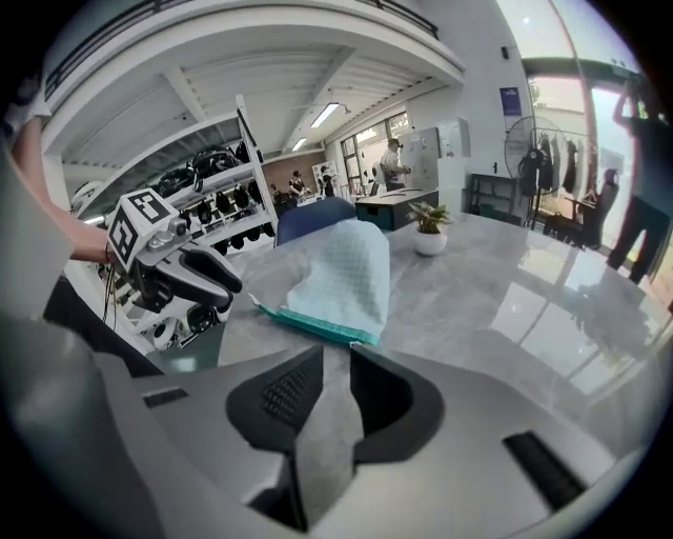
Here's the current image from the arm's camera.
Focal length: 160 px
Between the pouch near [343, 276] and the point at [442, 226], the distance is 18.1 centimetres.
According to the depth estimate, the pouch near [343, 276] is 20.4 centimetres from the camera.
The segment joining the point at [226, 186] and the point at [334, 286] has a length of 181.8 centimetres.
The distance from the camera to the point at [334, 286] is 19.9 centimetres.
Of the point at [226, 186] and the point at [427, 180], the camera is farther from the point at [427, 180].
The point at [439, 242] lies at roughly 23.5 centimetres from the camera.
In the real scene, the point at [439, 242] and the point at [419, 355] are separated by 18.8 centimetres, point to point.
